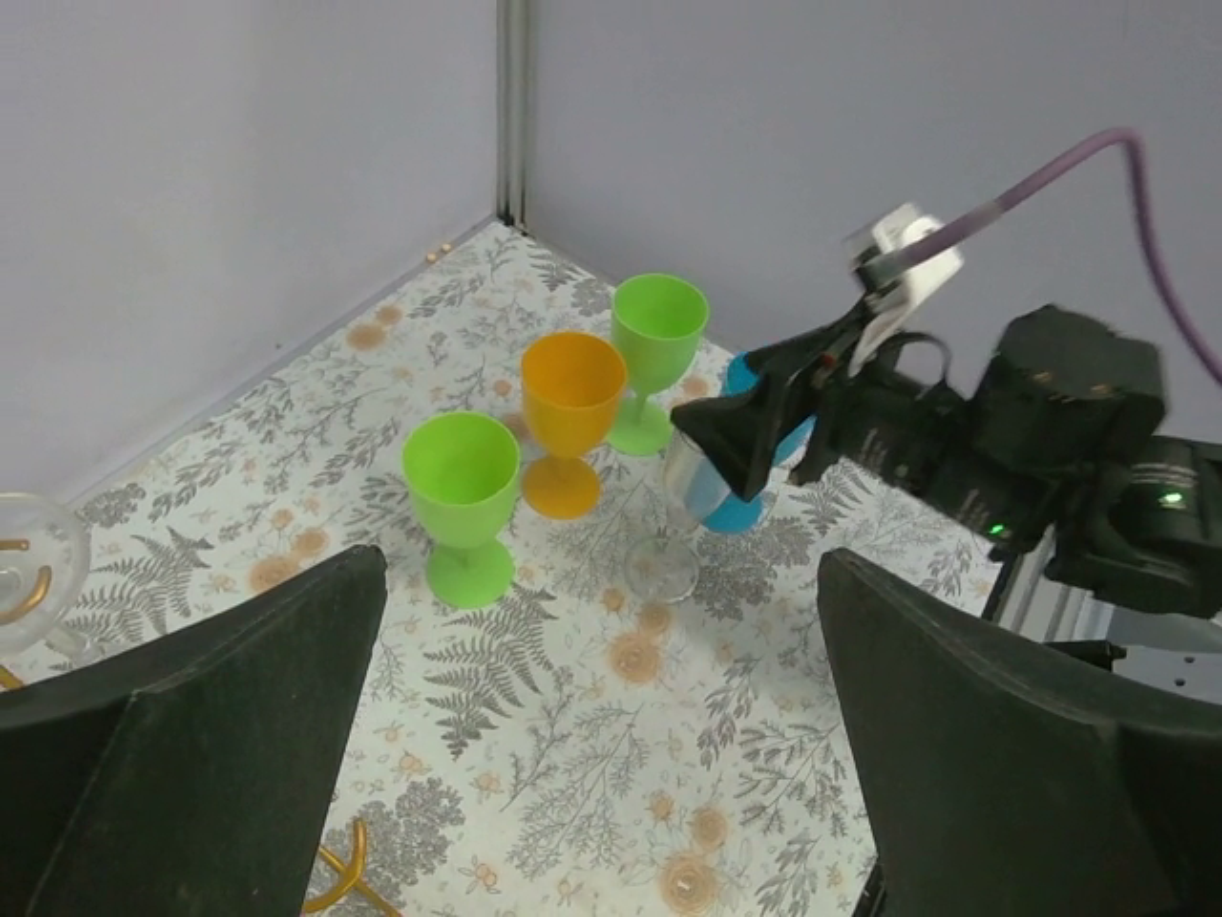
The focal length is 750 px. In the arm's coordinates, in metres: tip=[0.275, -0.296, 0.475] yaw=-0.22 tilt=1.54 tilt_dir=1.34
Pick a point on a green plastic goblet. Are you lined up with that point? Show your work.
Green plastic goblet: pixel (461, 457)
Where the gripper would land if lowered straight down: (517, 907)
Error right in the image ≈ -0.070 m
Error up in the image ≈ 0.286 m
Image right, in the arm's axes = (cos(yaw), sin(yaw)) = (cos(-0.22), sin(-0.22)) = (0.976, -0.218)
Image up, in the arm's axes = (-sin(yaw), cos(yaw)) = (0.218, 0.976)
Move = error right × image right + error up × image up = -0.070 × (0.976, -0.218) + 0.286 × (0.218, 0.976) = (-0.006, 0.294) m
New position = tip + move = (0.275, -0.296) + (-0.006, 0.294) = (0.269, -0.002) m
Distance to move = √((-0.006)² + 0.294²) = 0.294 m
Lined up (within 0.02 m)? 0.294 ≥ 0.02, so no
